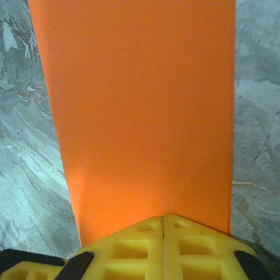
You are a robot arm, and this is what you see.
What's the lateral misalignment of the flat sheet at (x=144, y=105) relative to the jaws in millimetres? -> Probably 7 millimetres to the left.
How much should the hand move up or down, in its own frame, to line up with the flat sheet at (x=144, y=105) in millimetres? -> Target offset 48 millimetres up.
